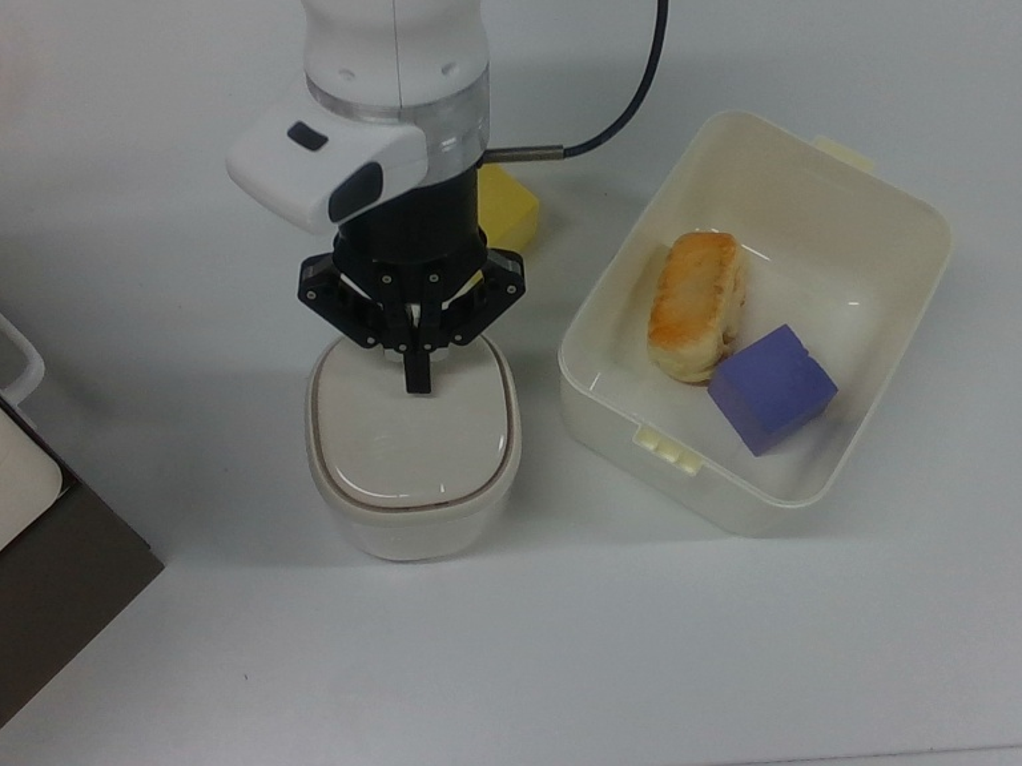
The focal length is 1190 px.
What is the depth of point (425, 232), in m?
0.592
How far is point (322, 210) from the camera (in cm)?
52.9
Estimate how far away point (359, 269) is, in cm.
64.2
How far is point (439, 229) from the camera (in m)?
0.596
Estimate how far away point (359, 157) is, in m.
0.530
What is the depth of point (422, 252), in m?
0.601
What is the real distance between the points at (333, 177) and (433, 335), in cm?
17.3
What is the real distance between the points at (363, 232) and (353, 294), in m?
0.087
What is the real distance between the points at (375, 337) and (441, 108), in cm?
18.2
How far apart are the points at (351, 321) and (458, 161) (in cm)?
14.3
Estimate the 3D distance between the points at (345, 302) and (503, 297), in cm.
8.9
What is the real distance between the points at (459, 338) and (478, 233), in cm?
6.6
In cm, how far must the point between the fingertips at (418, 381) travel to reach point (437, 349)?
4.4
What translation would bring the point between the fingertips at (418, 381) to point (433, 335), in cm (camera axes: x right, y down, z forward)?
1.1, -2.9, -4.4
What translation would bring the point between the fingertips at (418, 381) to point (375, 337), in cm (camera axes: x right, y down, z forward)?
-2.2, -2.9, -4.4
